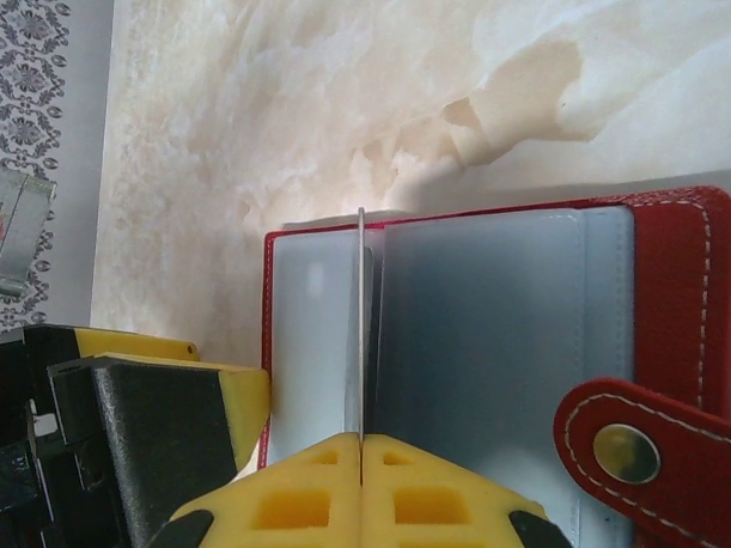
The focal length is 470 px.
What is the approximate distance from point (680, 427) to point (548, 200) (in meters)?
0.06

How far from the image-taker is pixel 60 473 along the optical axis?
0.423 ft

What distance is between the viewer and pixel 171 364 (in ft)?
0.48

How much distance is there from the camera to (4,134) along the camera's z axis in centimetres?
51.0

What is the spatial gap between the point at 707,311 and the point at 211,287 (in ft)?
0.75

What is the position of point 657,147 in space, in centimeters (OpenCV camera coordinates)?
(5.8, -2.5, 9.3)

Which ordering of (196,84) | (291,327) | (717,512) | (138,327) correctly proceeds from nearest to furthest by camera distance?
1. (717,512)
2. (291,327)
3. (196,84)
4. (138,327)

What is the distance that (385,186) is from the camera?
15.5 cm

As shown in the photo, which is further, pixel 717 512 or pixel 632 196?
pixel 632 196

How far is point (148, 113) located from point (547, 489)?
39.4 centimetres

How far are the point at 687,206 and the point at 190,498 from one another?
150 mm

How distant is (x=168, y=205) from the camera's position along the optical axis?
0.33 meters

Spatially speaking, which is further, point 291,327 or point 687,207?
point 291,327

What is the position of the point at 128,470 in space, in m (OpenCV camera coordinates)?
(-0.068, 0.056, 0.132)

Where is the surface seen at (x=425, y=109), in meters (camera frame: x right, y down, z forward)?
(0.018, -0.050, 0.143)

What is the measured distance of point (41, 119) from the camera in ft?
1.74

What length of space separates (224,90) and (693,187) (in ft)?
0.79

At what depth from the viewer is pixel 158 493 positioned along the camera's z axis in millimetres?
136

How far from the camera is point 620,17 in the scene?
10.1 cm

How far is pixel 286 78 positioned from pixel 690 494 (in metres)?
0.20

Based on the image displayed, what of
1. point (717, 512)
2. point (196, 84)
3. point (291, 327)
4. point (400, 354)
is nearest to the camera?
point (717, 512)

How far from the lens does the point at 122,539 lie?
0.451ft

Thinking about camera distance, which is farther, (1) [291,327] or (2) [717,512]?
(1) [291,327]
